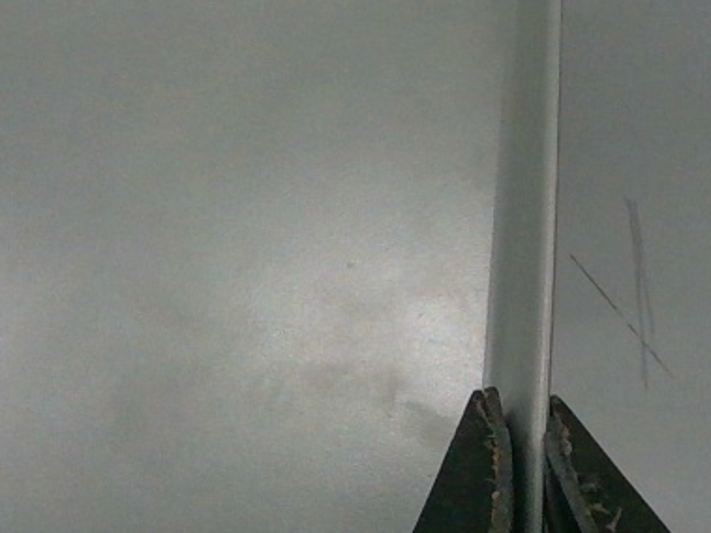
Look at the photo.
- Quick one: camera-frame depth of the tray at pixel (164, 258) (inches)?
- 5.1 in.
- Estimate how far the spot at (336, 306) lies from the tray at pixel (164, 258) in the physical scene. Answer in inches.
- Straight line: 1.2 in.
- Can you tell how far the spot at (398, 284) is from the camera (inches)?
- Roughly 4.6 in from the viewpoint.
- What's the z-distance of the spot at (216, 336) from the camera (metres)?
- It's about 0.121 m away.
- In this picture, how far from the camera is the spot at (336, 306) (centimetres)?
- Its depth is about 11.8 cm.
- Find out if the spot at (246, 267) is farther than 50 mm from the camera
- Yes
